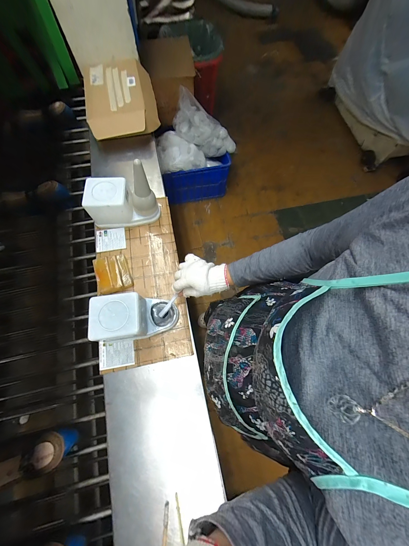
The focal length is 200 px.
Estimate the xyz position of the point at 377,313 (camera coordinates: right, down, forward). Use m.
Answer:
(0.137, 0.032, 0.161)

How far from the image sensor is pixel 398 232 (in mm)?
178

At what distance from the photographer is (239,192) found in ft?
5.637

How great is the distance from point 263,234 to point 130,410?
138.3 centimetres

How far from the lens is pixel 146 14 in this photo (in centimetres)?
141.1

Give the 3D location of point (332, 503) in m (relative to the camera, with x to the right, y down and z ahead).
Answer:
(0.103, 0.184, 0.163)

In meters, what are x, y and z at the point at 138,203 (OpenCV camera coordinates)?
(-0.190, -0.200, 0.586)

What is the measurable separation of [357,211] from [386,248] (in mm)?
96

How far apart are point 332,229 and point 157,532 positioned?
667 mm

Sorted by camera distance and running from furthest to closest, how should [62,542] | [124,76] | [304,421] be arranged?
[124,76]
[62,542]
[304,421]

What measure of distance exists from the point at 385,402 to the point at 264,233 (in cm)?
150.1

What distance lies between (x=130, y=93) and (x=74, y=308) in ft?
2.908

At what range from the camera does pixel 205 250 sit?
148.4cm

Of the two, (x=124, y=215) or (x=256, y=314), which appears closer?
(x=256, y=314)

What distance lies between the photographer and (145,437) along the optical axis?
1.529 ft

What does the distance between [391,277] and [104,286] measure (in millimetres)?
564

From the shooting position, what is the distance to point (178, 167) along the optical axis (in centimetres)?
129.6

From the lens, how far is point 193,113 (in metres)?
1.194

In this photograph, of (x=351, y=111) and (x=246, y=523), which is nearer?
(x=246, y=523)

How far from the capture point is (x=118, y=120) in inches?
27.79

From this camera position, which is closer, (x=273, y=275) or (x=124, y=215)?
(x=273, y=275)

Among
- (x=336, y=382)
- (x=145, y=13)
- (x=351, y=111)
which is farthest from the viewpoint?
(x=351, y=111)

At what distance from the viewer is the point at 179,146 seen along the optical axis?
4.220 feet
